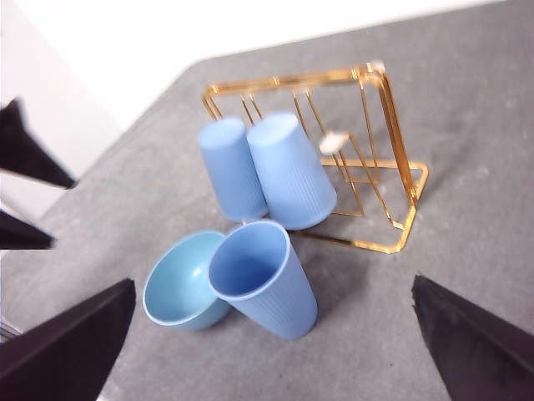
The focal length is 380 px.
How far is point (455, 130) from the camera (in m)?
0.475
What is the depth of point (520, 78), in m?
0.487
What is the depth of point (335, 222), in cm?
45.9
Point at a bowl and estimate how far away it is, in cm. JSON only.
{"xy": [180, 300], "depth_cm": 46.3}
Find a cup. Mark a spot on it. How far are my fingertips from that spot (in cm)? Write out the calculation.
Where the fingertips would meet: at (276, 289), depth ≈ 12.3 cm
Cup: at (254, 273), depth ≈ 38.0 cm
Forward = object depth - fingertip depth = 38.0 - 12.3 = 25.7 cm
Right of the fingertips ≈ -2.0 cm
Down from the fingertips ≈ 4.6 cm
Total distance = sqrt(forward^2 + right^2 + down^2) = sqrt(25.7^2 + (-2.0)^2 + 4.6^2) = 26.2 cm
